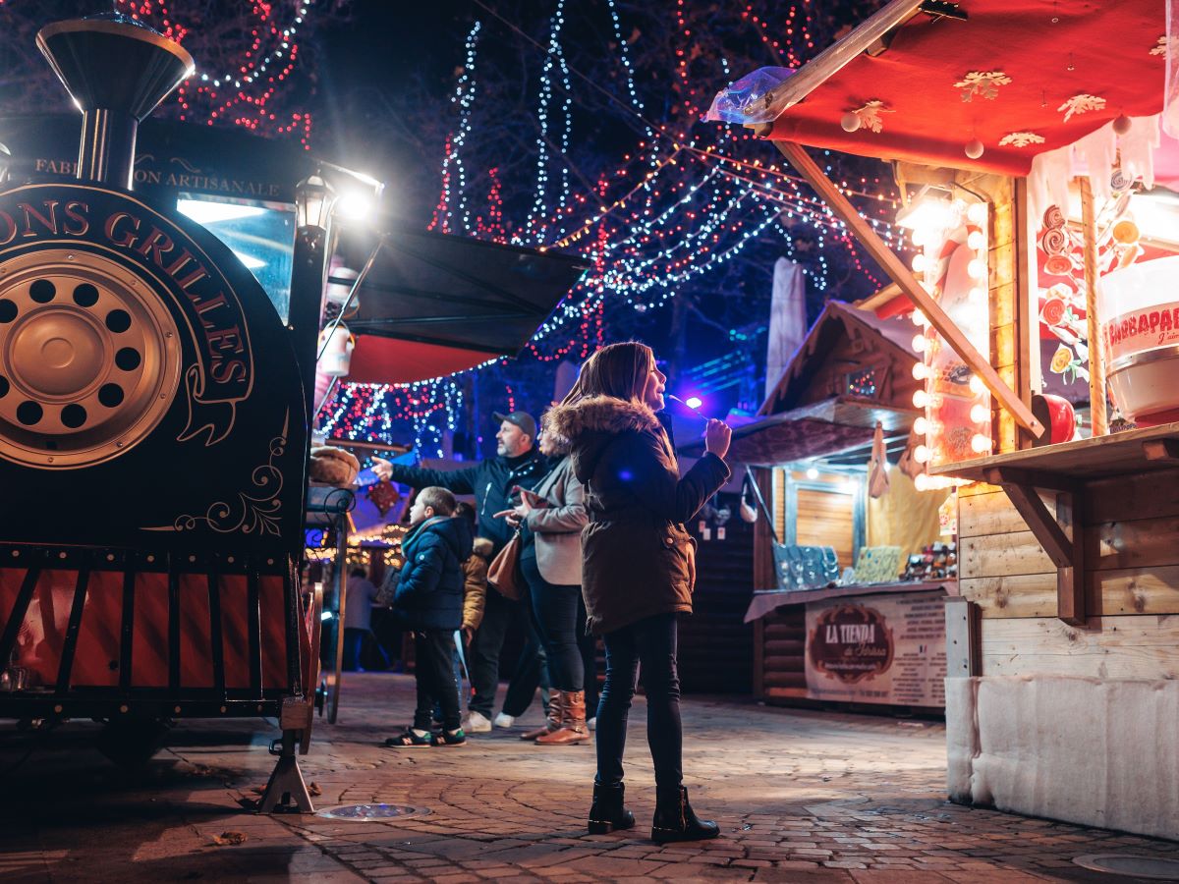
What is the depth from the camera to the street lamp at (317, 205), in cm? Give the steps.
Edges: (324, 179), (324, 240)
Actual span parallel to the image plane ~ 32.1 cm
Span in pixels = 240 - 179 = 61 px
Focal length ~ 1040 px
Distance = focal length * actual span / span in pixels = 1040 * 32.1 / 61 = 547.3 cm
